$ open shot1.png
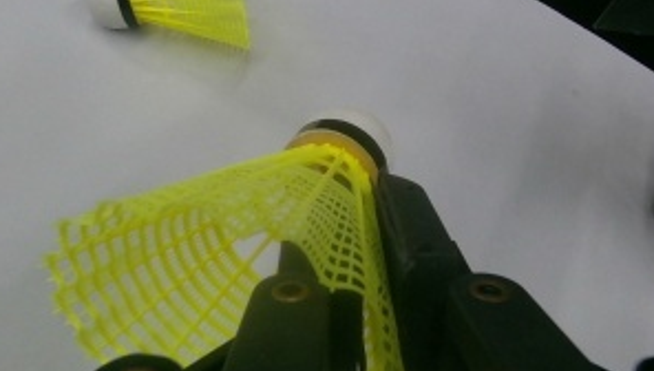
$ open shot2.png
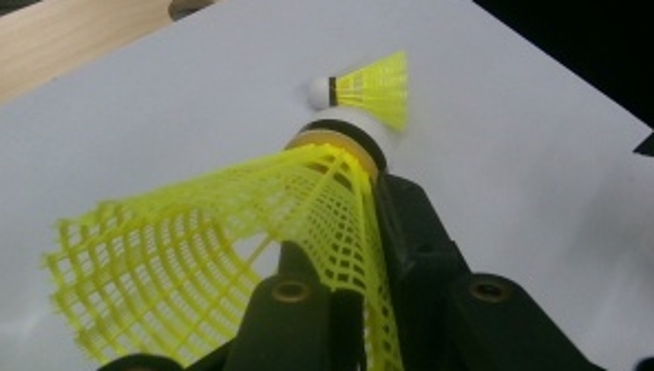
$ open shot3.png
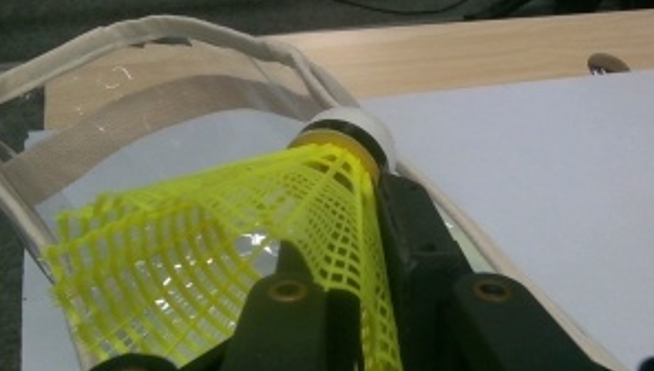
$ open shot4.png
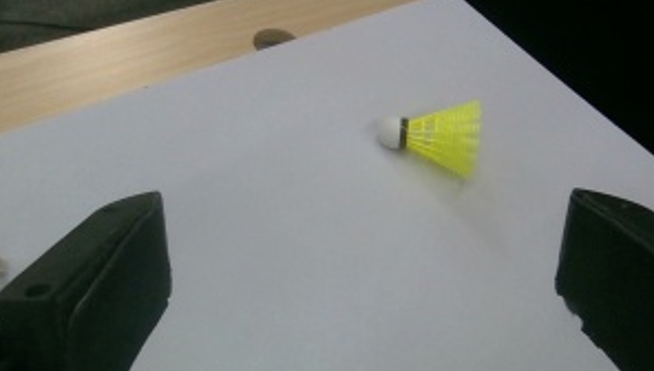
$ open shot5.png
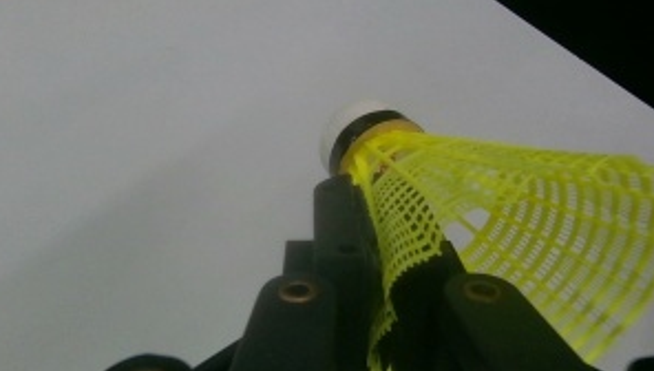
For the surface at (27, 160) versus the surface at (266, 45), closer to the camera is the surface at (27, 160).
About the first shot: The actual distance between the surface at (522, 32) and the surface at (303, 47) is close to 174 mm.
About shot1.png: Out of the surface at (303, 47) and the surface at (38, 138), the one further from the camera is the surface at (303, 47).
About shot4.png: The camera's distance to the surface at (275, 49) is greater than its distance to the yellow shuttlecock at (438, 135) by 63 mm.
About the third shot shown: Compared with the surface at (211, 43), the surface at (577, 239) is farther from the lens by 159 mm.
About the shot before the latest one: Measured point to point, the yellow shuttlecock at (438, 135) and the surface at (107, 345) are 349 mm apart.
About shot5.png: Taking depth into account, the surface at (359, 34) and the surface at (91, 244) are 222 mm apart.
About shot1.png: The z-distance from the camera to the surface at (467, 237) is 244 mm.
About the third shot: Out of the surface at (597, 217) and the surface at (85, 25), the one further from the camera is the surface at (85, 25).
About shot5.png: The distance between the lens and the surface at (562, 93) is 360 mm.
